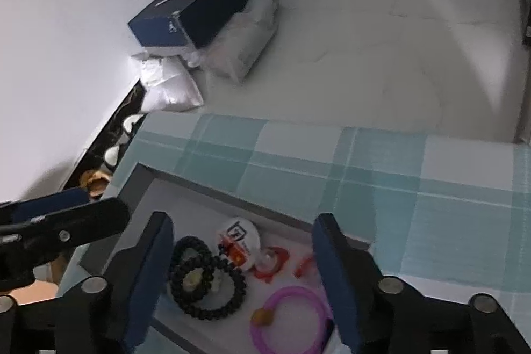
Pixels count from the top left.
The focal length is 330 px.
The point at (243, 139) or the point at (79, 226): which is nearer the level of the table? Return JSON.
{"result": "point at (243, 139)"}
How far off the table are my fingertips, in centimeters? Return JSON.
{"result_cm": 10.8}
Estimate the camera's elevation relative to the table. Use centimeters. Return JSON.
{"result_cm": 22.4}
